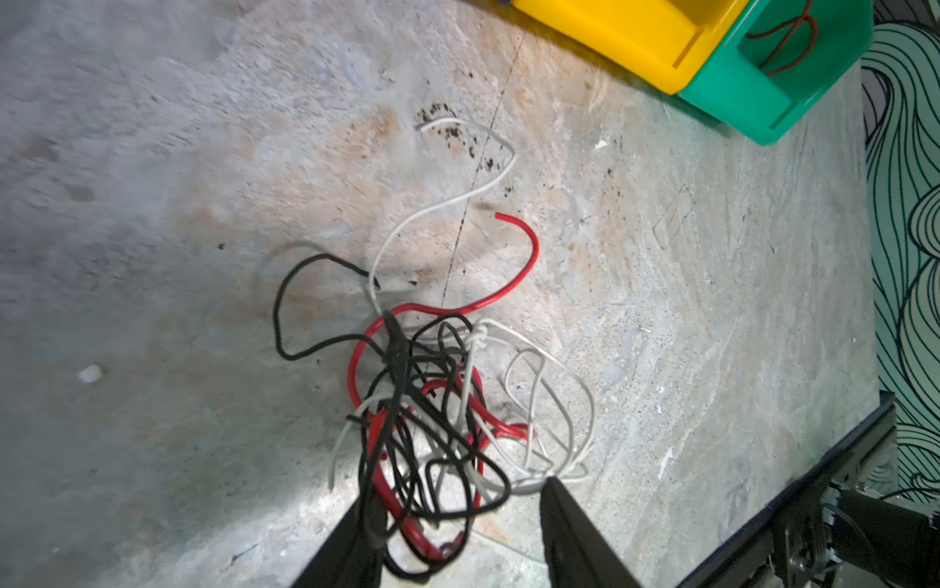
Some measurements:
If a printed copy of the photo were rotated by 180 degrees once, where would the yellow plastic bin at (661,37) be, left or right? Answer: left
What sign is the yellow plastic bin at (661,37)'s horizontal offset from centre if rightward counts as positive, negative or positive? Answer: positive
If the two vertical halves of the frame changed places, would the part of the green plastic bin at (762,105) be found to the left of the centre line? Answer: yes
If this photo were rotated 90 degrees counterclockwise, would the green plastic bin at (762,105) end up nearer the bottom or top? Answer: top
